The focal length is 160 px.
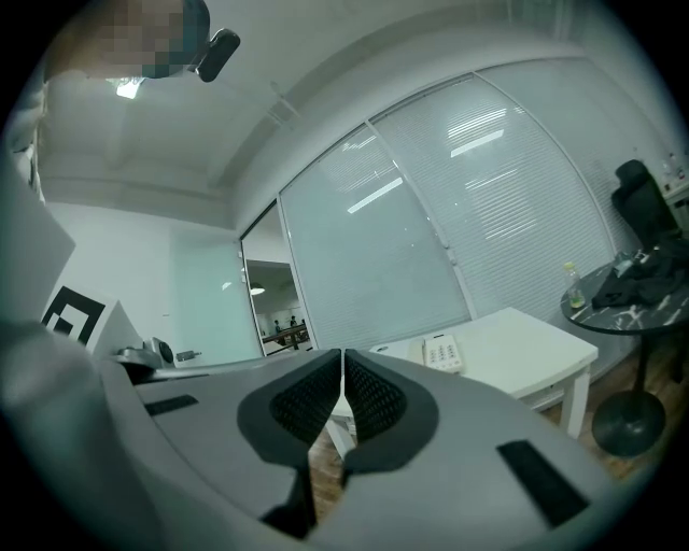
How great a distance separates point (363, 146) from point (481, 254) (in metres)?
1.100

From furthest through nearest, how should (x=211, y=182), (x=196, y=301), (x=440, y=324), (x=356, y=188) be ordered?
(x=211, y=182)
(x=196, y=301)
(x=356, y=188)
(x=440, y=324)

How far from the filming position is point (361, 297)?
1.042 metres

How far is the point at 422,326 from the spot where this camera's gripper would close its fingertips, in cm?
89.9

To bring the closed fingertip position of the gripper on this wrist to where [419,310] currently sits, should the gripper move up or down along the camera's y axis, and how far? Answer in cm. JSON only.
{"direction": "down", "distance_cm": 16.1}

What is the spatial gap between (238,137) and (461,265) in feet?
8.957

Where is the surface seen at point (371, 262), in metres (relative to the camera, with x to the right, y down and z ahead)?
(0.170, -0.067, 1.012)

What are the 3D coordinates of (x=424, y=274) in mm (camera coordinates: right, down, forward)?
(444, 13, 852)

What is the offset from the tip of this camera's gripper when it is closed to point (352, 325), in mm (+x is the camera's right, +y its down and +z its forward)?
(58, 304, 957)

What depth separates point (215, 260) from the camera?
5.442 feet

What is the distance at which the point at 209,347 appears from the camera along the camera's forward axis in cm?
130.2

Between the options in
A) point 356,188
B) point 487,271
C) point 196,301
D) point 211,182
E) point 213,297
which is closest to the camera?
point 487,271

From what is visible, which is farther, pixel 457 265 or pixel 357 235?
pixel 357 235

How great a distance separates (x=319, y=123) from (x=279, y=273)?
116.19 inches

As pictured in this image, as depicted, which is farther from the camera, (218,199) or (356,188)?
(218,199)

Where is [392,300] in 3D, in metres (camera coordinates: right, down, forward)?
(0.283, 0.168, 0.940)

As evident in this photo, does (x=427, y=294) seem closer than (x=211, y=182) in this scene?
Yes

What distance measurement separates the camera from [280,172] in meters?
1.546

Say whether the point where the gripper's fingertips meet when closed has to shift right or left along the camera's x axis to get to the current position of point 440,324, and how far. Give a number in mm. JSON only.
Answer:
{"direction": "right", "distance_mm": 533}

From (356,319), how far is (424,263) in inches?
21.71

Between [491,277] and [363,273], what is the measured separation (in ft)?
2.405

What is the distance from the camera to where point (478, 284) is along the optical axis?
2.290 ft

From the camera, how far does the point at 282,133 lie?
1.607 metres

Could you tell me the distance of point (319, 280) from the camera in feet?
3.996

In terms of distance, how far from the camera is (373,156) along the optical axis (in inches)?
40.07

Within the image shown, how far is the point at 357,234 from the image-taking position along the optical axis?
1066 mm

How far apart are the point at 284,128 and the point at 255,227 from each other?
4.421ft
